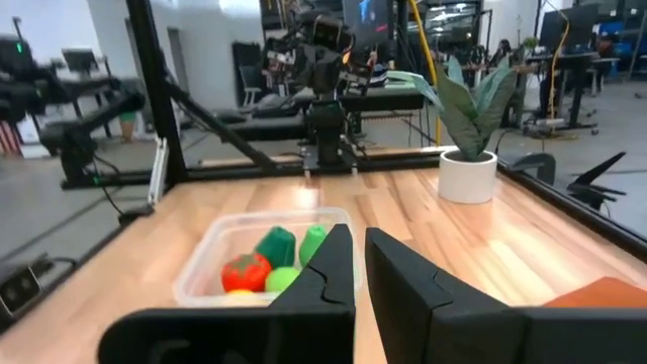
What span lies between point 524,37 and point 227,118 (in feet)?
15.81

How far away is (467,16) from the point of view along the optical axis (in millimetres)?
4392

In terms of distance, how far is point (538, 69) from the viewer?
3860mm

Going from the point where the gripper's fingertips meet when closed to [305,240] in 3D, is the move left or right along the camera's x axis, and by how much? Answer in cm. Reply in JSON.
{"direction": "left", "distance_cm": 2.8}

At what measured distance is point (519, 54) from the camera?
4.08 m

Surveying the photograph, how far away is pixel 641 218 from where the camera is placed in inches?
83.38

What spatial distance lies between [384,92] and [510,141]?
347.2 centimetres

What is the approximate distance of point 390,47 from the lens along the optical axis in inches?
38.33

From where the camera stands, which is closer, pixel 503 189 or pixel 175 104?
pixel 503 189

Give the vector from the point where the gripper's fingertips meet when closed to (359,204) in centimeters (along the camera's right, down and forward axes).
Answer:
(5.9, 1.6, 48.5)

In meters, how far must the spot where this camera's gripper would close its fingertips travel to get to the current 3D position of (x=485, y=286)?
0.33

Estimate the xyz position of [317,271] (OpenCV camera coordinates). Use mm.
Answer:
(-1, 19, 73)

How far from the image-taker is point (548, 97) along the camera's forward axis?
12.921ft

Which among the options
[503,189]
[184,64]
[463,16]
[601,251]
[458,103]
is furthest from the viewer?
[184,64]

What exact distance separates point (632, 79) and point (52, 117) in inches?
264.26

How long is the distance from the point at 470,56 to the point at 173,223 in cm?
499.7

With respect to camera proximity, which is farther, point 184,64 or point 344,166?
point 184,64

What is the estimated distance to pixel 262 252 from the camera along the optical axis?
1.252ft

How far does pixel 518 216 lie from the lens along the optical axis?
1.693 ft

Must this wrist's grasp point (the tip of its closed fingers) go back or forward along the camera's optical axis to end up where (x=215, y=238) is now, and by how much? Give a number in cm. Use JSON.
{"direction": "forward", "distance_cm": 28.2}

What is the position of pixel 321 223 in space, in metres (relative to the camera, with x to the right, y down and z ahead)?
(0.002, 0.049, 0.425)

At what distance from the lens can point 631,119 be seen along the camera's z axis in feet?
13.97

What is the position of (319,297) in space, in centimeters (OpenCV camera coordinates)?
(0.0, 2.1, 6.3)

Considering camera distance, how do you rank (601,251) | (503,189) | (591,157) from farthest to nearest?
(591,157), (503,189), (601,251)

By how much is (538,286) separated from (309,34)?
1.613ft

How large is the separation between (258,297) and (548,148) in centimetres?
412.3

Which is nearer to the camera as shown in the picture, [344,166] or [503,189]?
[503,189]
